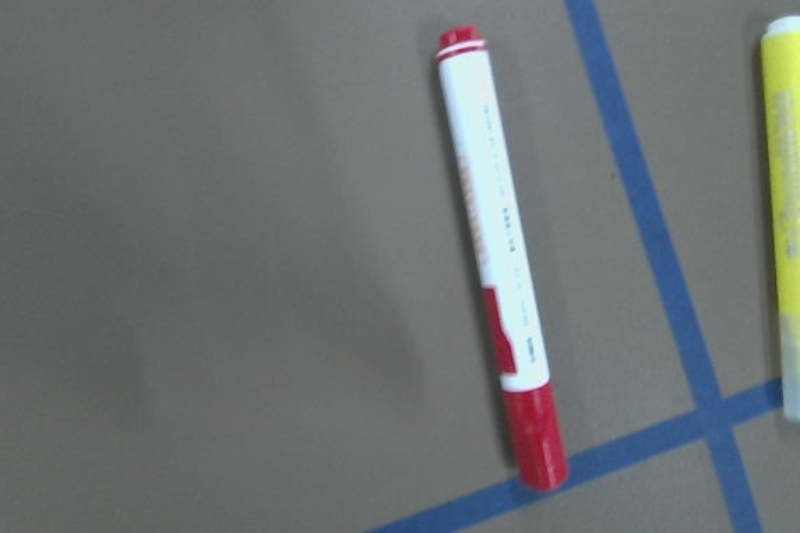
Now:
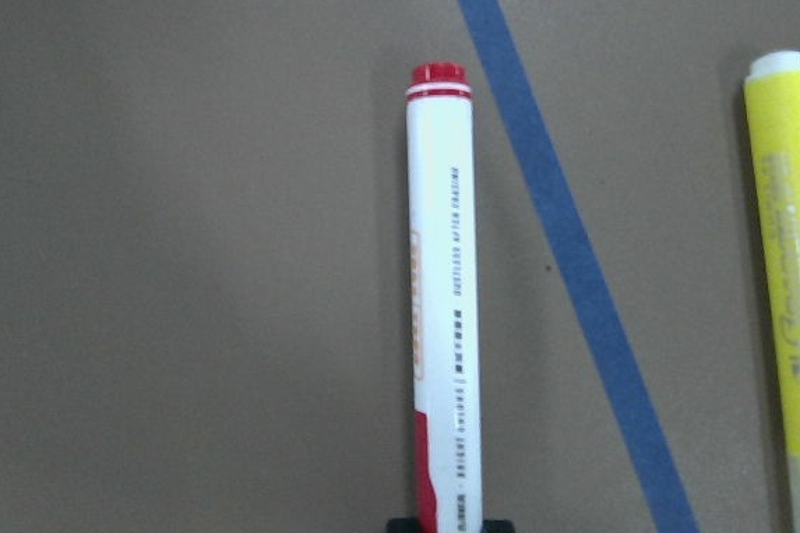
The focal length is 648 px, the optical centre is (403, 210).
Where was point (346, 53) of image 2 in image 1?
[464, 3]
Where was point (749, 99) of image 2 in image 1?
[764, 51]
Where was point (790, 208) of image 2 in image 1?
[791, 133]
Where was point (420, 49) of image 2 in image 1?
[521, 3]
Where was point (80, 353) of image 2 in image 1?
[257, 233]
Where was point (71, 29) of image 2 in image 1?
out of view
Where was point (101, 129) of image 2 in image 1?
[272, 56]
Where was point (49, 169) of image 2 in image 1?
[231, 87]
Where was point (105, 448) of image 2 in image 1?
[277, 306]
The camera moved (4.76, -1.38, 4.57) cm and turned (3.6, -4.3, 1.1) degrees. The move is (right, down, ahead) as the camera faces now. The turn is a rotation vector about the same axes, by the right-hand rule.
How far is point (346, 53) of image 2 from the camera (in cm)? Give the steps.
Same point in image 1: (464, 3)
Lens distortion: small
Without the rotation = (464, 3) rotated by (-3.6, 4.3, -1.1) degrees = (508, 44)
Shift in x = 508 - 346 = 162 px
Pixels from centre = 508 - 403 = 105 px
Depth = (focal length · move right - pixels from centre · move ahead) / shift = (648 · 4.76 - 105 · 4.57) / 162 = (3084.48 - 479.85) / 162 = 2604.63 / 162 = 16.1 cm
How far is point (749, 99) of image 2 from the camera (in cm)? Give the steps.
Same point in image 1: (764, 51)
Lens distortion: small
Without the rotation = (764, 51) rotated by (-3.6, 4.3, -1.1) degrees = (822, 80)
Shift in x = 822 - 749 = 73 px
Pixels from centre = 822 - 403 = 419 px
Depth = (focal length · move right - pixels from centre · move ahead) / shift = (648 · 4.76 - 419 · 4.57) / 73 = (3084.48 - 1914.83) / 73 = 1169.65 / 73 = 16.0 cm
